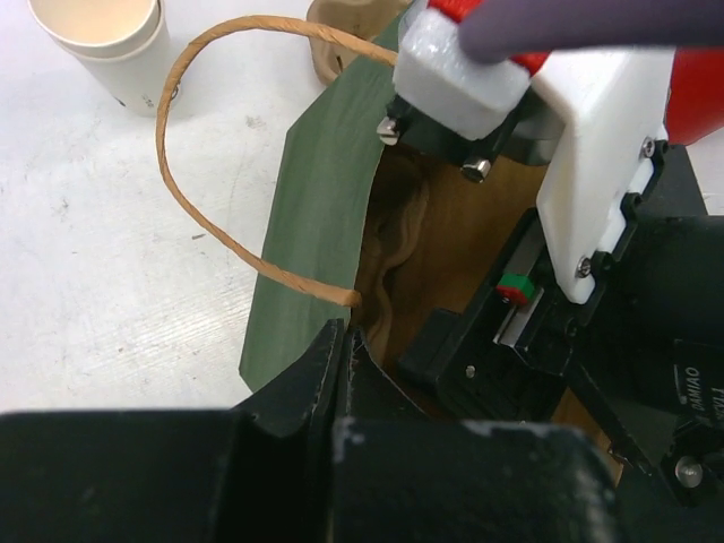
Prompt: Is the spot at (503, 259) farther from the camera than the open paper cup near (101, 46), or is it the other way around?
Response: The open paper cup near (101, 46)

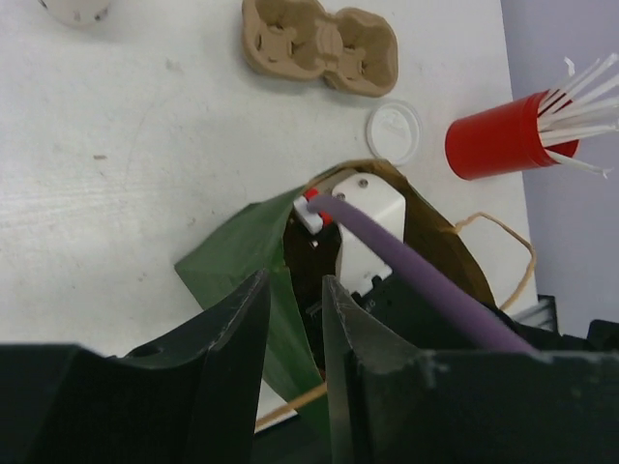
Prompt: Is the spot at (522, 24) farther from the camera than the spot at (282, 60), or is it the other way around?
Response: The spot at (522, 24)

